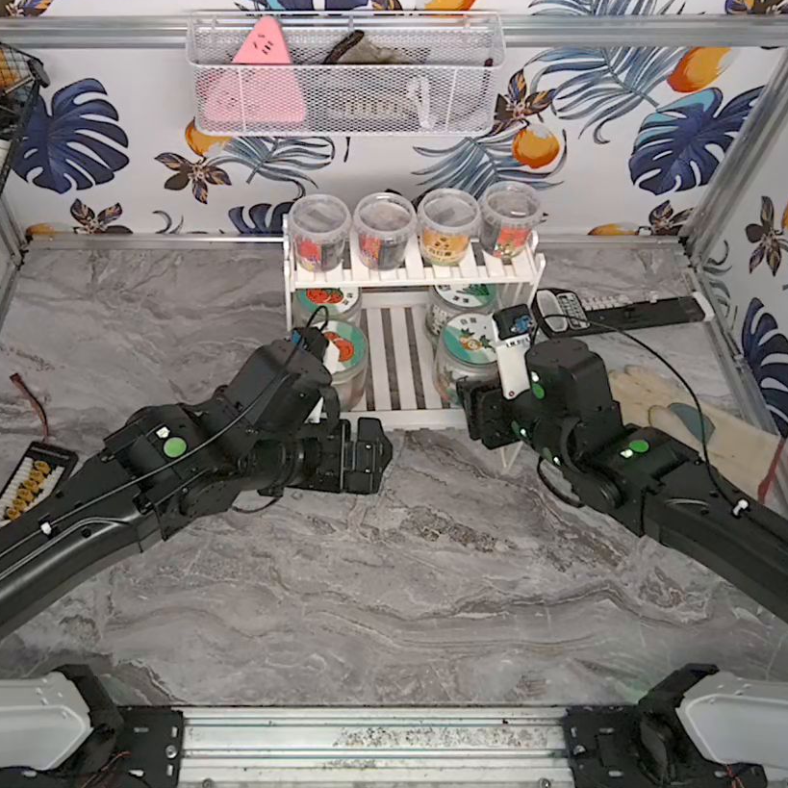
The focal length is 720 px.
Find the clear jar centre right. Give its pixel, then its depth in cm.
(512, 213), 79.8 cm
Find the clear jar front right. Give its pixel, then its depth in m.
(449, 219), 0.795 m
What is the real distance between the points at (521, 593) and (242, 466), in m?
0.501
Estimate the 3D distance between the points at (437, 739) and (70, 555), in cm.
52.4
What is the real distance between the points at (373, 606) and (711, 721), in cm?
36.4
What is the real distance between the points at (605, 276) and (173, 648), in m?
0.872
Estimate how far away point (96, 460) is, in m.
0.490
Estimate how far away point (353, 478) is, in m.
0.639
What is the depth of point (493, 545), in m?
0.909
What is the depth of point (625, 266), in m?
1.213
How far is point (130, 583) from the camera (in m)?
0.877
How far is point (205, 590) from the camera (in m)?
0.871
